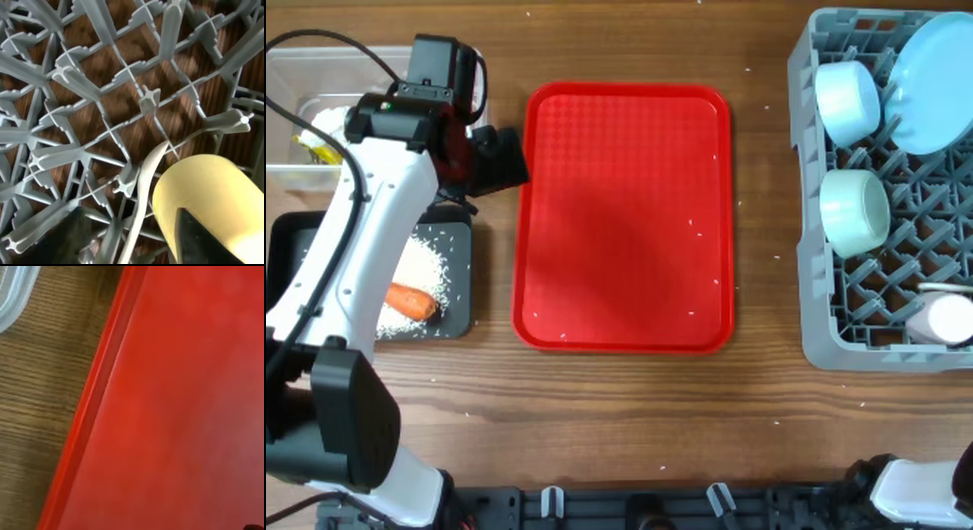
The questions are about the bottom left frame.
In camera coordinates, pixel column 44, row 320 has a depth of 22.5 centimetres.
Pixel column 223, row 423 has a depth from the camera of 26.3 centimetres.
From the viewpoint of this photo, pixel column 25, row 500 is 23.8 centimetres away.
Measured point to point, pixel column 44, row 268 and pixel column 44, row 320 are 2.8 centimetres apart.
Measured in 3D, the distance from pixel column 27, row 524 to pixel column 9, row 327 is 11.2 centimetres.
